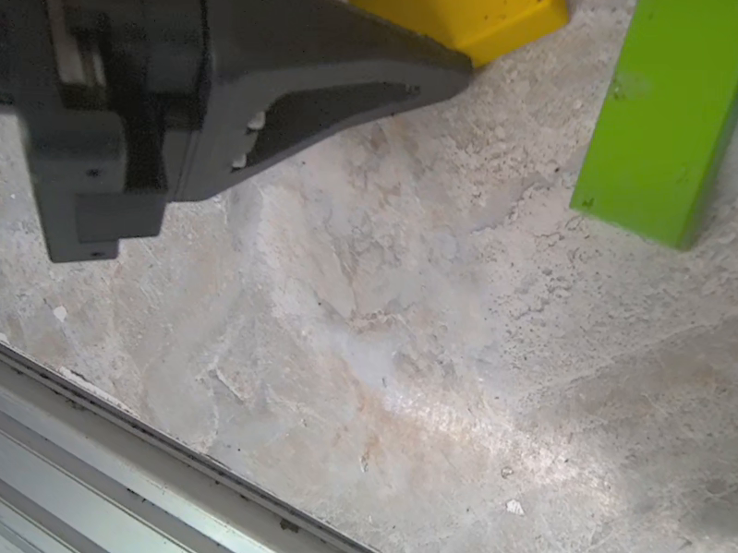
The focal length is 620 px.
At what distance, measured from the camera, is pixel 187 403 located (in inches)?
10.14

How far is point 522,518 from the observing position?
0.175 m

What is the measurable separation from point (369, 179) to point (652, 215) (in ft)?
0.307

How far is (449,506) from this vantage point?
0.190 metres

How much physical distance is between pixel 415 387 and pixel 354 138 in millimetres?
76

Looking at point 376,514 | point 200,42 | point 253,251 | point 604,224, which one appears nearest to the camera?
point 200,42

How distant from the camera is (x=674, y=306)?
0.483 feet

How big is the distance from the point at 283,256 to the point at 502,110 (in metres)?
0.091

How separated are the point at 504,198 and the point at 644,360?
58 mm

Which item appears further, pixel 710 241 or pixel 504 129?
pixel 504 129

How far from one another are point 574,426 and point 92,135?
126mm

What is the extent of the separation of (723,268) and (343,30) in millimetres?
106

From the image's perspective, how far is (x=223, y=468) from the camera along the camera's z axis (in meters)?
0.248

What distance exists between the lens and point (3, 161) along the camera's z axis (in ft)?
1.047

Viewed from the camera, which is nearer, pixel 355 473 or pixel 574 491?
pixel 574 491

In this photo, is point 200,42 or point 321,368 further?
point 321,368

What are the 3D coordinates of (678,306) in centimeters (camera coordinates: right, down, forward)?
(7.9, 0.7, 14.6)

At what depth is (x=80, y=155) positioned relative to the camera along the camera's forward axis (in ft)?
0.415

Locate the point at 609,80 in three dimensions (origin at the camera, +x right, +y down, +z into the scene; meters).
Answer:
(0.063, -0.048, 0.157)

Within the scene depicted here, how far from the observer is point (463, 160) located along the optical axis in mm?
183

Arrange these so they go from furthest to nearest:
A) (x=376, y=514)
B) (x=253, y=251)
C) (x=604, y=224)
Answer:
(x=253, y=251) > (x=376, y=514) > (x=604, y=224)

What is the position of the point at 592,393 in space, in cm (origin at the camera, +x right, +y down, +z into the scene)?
(6.1, 3.0, 16.1)

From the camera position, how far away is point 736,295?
13.8cm
